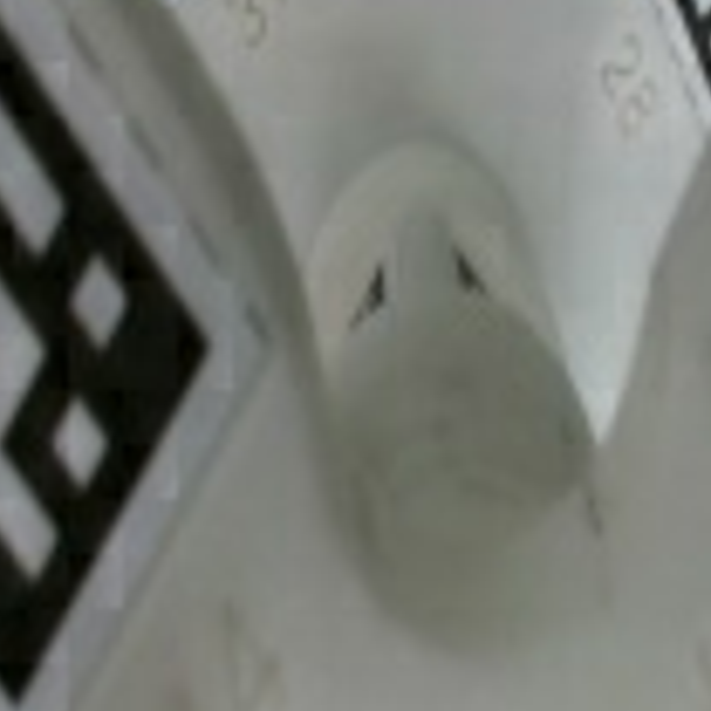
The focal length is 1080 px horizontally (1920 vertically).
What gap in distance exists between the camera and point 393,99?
0.536 ft

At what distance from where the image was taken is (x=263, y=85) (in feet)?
0.533

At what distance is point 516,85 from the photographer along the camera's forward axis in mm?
163

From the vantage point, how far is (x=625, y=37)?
16.2 centimetres

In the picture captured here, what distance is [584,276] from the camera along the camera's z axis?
0.168m

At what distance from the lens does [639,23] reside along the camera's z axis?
0.161 m

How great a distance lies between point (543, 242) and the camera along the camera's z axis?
0.548 ft

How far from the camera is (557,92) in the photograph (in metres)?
0.163

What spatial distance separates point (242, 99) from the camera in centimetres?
16.3
